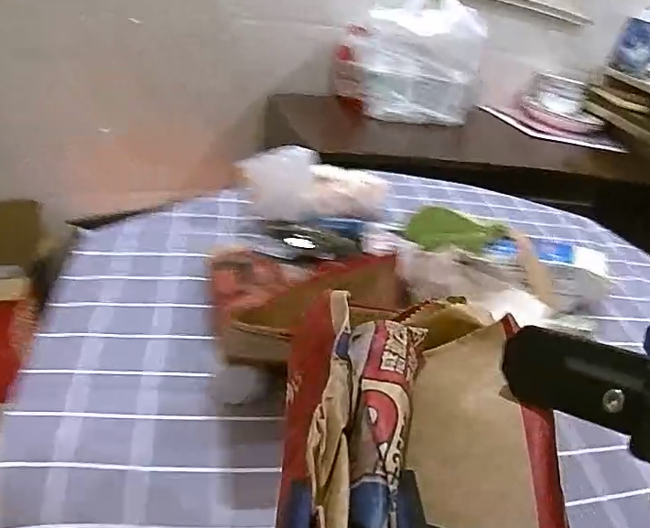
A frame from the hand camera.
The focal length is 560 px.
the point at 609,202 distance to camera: 103.9 cm
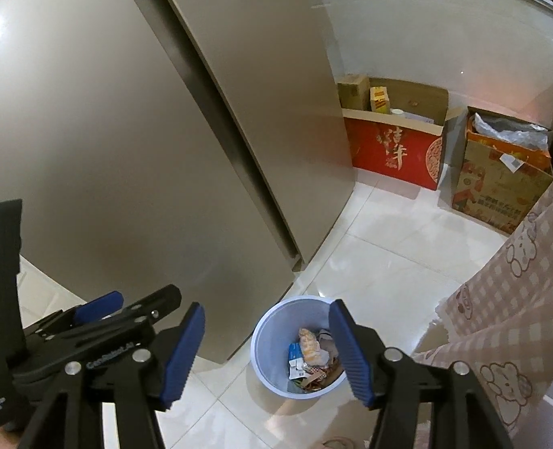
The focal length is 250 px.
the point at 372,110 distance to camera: 86.9 cm
